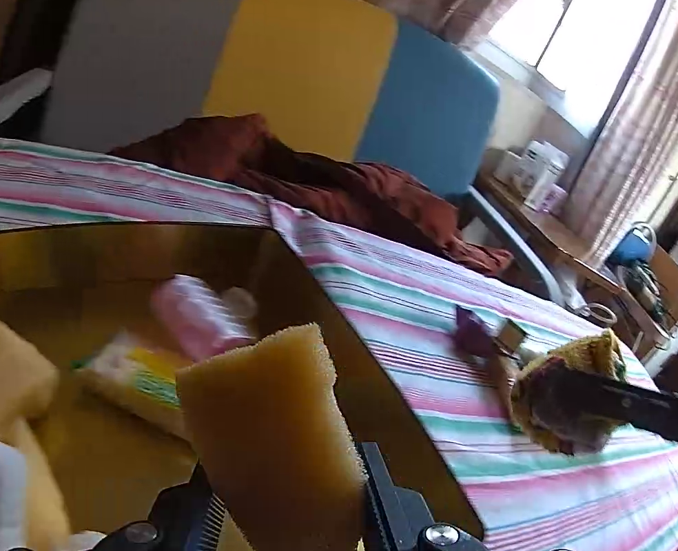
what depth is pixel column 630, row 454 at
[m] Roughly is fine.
It's about 0.45 metres away.
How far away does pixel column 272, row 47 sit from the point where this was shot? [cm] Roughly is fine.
Roughly 86 centimetres from the viewpoint.
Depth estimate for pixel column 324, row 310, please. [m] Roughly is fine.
It's 0.29 metres away.
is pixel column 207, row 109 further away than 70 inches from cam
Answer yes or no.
no
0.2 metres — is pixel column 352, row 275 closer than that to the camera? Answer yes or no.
no
